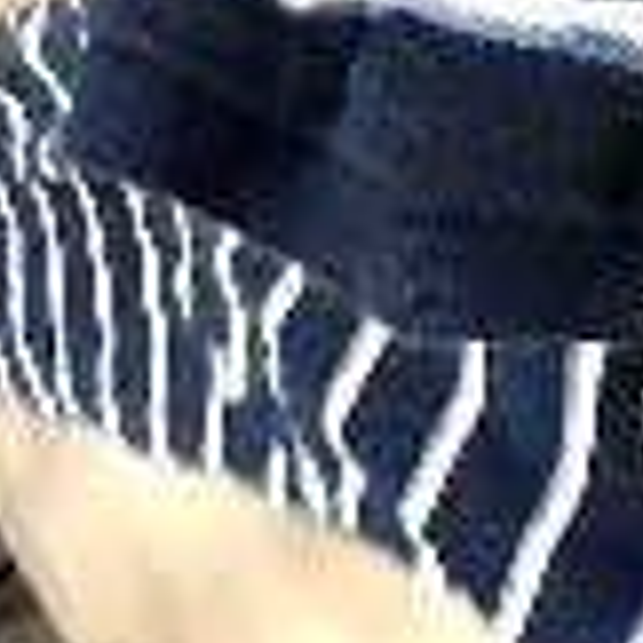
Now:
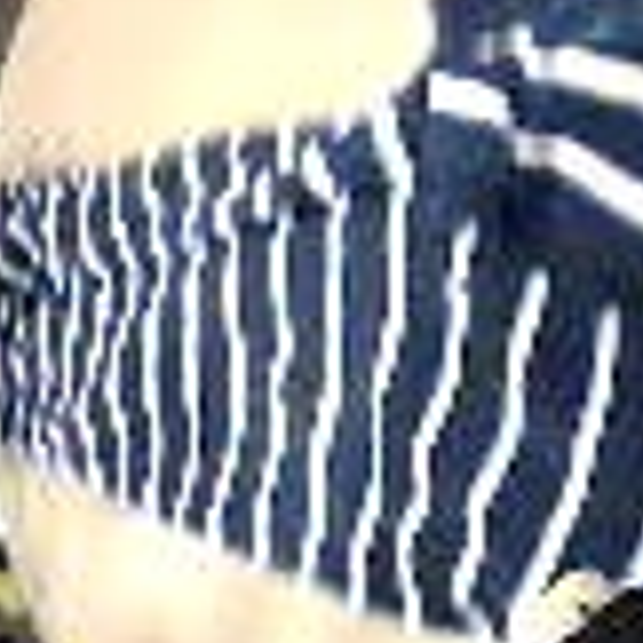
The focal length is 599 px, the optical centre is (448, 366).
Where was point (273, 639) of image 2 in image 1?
[243, 550]
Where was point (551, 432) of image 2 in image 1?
moved
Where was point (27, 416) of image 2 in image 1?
out of view
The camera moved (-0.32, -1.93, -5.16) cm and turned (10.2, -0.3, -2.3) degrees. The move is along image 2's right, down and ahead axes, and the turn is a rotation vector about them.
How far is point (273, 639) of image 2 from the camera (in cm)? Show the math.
Match in image 1: (243, 550)
Lens distortion: too large to triangulate
Depth by eye: about 28.1 cm
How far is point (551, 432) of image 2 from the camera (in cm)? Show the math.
Match in image 1: it moved, so can't triangulate
Depth by eye: about 18.9 cm
